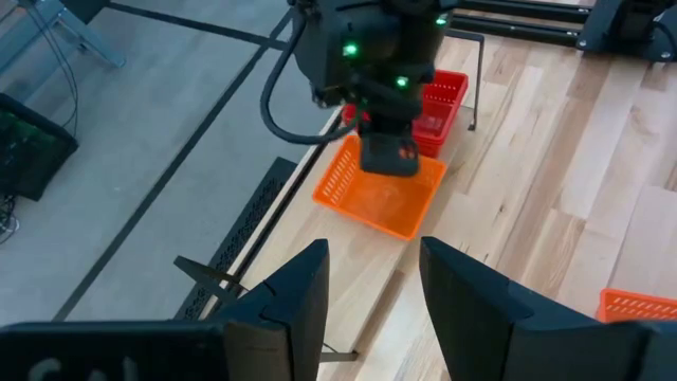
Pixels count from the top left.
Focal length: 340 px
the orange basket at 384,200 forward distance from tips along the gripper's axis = 0.38 m
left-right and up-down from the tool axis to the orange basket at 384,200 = Right by 0.05 m; down by 0.13 m
